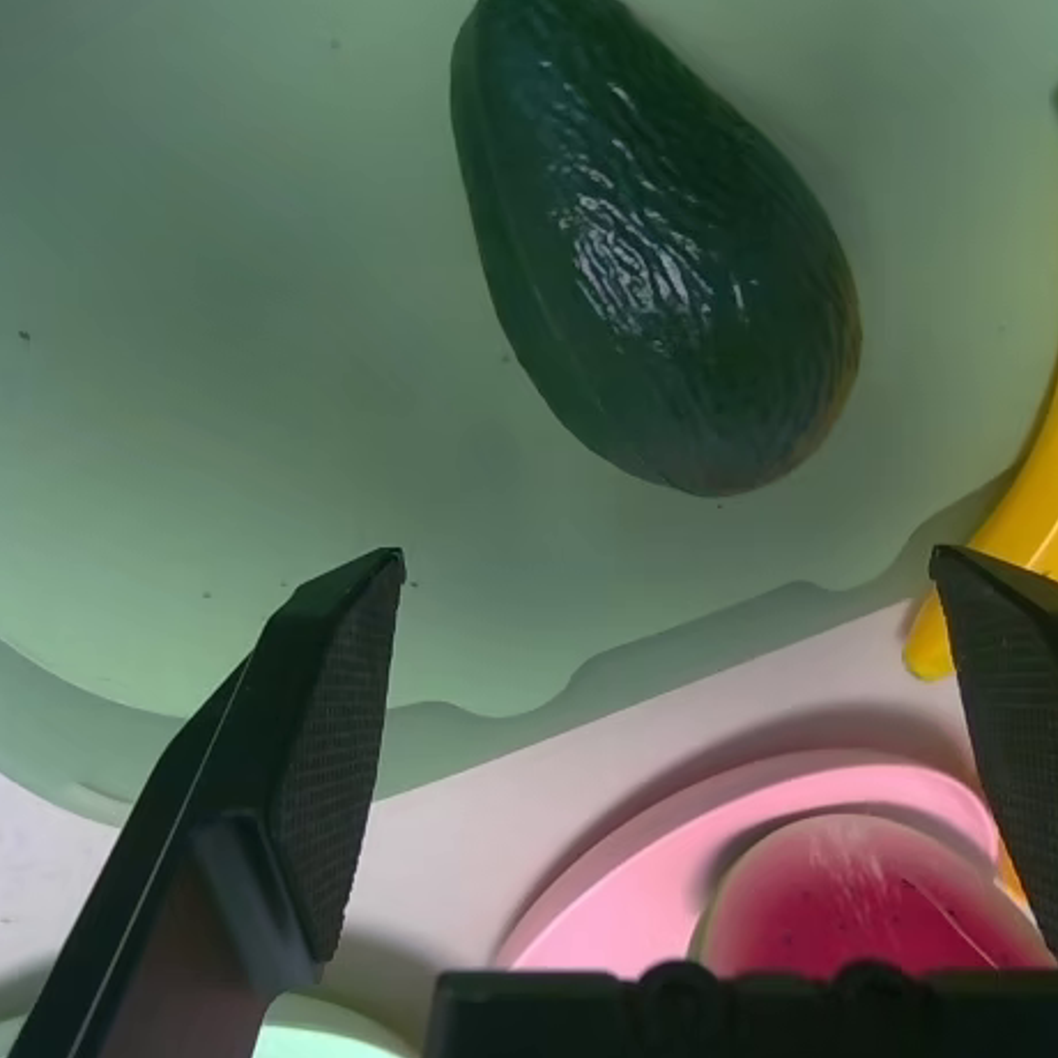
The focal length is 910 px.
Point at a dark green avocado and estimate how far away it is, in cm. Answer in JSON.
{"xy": [656, 238], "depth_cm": 14.4}
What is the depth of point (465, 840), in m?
0.248
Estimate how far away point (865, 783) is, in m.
0.270
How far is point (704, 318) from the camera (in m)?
0.148
